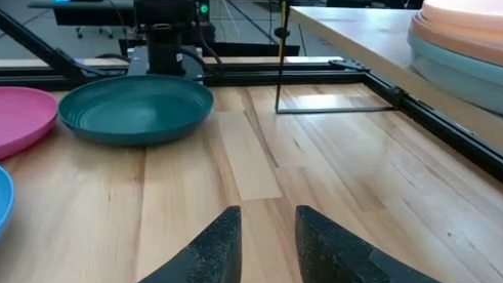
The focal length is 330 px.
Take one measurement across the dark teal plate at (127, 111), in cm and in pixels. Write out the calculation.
Physical span ≈ 18.7 cm
Edges: (58, 110), (210, 110)
Span in pixels = 210 - 58 = 152 px
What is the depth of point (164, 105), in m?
0.482
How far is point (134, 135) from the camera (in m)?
0.365
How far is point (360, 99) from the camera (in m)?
0.541
